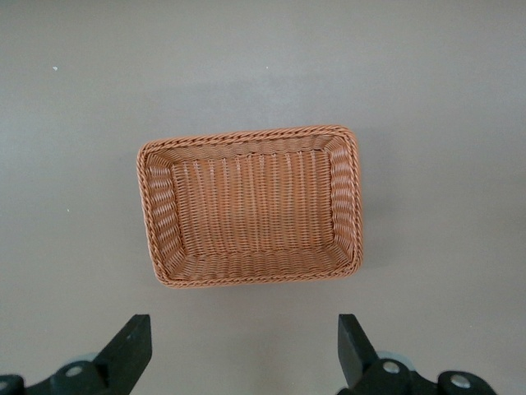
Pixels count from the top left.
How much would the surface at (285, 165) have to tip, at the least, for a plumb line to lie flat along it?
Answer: Roughly 89 deg.
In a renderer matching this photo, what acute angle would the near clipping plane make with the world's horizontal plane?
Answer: Roughly 9 deg.
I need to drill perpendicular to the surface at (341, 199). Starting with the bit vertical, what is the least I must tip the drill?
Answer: Roughly 64 deg.
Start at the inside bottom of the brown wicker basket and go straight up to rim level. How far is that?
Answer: Roughly 6 centimetres.
